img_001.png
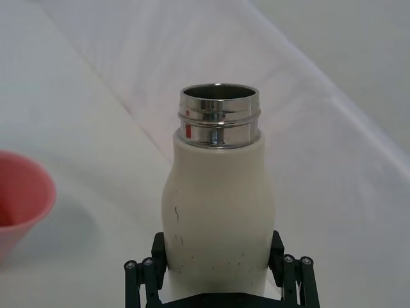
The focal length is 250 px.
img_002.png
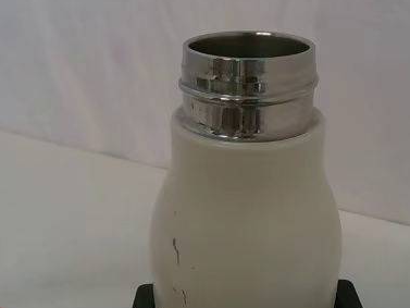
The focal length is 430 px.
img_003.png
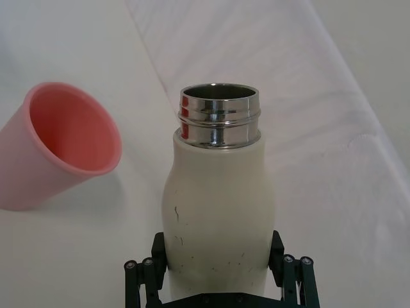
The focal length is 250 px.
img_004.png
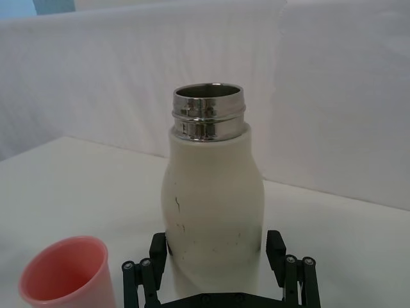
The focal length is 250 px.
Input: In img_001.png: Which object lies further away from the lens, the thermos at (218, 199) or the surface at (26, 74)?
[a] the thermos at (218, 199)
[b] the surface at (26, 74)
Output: b
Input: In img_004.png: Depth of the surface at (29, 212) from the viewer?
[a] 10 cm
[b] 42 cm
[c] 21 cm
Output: b
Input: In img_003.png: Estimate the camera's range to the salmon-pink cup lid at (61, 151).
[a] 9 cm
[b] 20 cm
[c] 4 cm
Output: b
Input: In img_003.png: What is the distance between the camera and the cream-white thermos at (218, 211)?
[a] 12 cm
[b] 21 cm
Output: a
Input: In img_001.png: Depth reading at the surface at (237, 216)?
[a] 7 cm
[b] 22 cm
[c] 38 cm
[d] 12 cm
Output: d
